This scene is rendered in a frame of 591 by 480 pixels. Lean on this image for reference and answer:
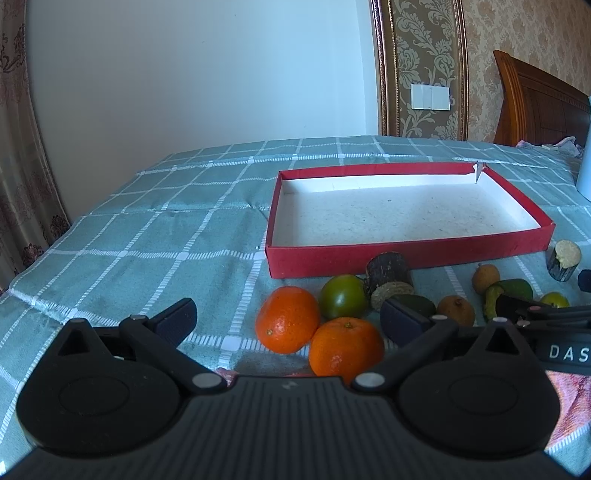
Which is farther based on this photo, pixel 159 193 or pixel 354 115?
pixel 354 115

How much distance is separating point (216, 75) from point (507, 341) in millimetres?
920

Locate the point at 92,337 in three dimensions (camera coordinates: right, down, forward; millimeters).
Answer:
(-65, 32, 68)

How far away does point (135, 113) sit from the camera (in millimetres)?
740

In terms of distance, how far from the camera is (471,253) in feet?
0.711

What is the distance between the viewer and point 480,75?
0.807 metres

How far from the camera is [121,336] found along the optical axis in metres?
0.081

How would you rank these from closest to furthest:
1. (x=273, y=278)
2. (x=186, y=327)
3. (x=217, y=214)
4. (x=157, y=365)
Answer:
(x=157, y=365), (x=186, y=327), (x=273, y=278), (x=217, y=214)

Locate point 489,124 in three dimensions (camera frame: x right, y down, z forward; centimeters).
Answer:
(84.8, -49.4, 92.2)

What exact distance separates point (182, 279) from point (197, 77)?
2.481 feet

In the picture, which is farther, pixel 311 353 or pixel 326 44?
pixel 326 44

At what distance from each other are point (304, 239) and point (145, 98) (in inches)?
31.66

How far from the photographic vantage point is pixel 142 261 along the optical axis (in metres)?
0.275

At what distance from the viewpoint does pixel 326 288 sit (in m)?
0.186

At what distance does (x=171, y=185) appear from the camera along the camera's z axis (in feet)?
1.552

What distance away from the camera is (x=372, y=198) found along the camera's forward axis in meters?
0.346

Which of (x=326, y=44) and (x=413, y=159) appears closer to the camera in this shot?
(x=413, y=159)

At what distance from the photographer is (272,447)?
4.1 centimetres

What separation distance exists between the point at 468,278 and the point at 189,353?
0.770 feet

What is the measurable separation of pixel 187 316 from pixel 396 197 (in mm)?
301

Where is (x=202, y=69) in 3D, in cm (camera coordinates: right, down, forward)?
(-28.9, -53.3, 71.9)

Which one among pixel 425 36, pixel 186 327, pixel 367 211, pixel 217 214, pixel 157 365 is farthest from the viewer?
pixel 425 36

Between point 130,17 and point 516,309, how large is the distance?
3.625 feet
